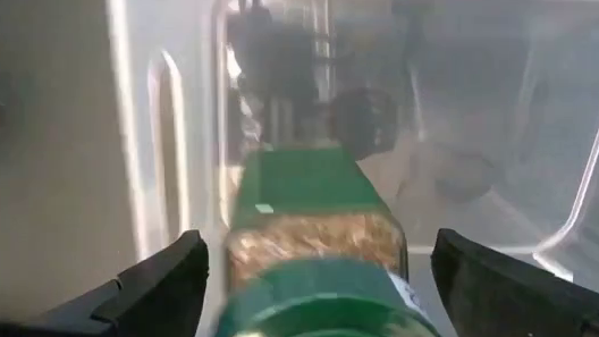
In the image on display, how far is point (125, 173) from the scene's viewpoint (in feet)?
0.519

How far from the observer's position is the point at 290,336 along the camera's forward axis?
61 millimetres

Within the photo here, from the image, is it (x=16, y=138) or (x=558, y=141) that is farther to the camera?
(x=558, y=141)

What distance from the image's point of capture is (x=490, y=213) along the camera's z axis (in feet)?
0.592

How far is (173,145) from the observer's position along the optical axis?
156 mm

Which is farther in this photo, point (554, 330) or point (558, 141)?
point (558, 141)

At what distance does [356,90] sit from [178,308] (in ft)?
0.373

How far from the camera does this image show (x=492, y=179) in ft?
0.577

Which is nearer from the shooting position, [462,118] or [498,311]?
[498,311]

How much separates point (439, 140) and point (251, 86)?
0.087m

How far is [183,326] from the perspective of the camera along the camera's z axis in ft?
0.269

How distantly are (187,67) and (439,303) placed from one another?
0.538 ft

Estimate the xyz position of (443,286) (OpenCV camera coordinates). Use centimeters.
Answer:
(3.9, 3.2, 9.9)

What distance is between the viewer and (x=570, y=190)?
0.184 meters

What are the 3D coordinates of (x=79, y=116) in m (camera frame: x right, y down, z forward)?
(-0.092, -0.022, 0.150)

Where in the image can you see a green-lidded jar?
[317,274]

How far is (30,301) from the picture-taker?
16.8 cm
